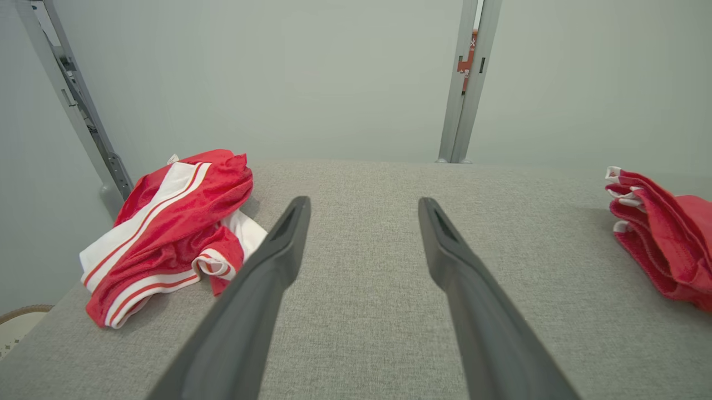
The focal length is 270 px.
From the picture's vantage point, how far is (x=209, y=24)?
0.613 metres

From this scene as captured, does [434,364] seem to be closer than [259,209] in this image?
Yes

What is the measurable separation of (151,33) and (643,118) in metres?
1.240

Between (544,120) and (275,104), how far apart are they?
693 millimetres

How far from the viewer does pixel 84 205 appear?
56.1 centimetres

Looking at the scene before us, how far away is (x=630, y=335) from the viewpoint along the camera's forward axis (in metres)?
0.190

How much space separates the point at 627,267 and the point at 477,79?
20.95 inches

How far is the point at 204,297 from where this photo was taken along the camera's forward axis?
8.87 inches

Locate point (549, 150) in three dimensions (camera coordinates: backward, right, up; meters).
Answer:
(-0.724, 0.519, 0.110)

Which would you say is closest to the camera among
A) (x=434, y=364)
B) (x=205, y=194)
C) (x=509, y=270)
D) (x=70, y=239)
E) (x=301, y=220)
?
(x=301, y=220)

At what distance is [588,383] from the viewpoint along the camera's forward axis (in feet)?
0.550

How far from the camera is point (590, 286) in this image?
0.226 meters

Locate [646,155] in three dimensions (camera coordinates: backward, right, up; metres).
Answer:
(-0.711, 0.793, 0.098)

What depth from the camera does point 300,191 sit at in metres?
0.361

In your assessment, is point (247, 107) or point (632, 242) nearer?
point (632, 242)

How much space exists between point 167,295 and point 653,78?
102.2 centimetres

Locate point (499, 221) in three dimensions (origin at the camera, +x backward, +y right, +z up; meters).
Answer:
(-0.299, 0.158, -0.033)

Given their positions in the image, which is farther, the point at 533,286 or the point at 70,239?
the point at 70,239

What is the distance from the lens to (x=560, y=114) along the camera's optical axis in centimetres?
67.2

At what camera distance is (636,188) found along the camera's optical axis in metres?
0.251

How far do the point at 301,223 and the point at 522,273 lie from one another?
0.230 m

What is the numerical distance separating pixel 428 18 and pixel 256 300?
68.6 cm

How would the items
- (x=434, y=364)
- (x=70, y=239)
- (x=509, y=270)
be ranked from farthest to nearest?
(x=70, y=239), (x=509, y=270), (x=434, y=364)
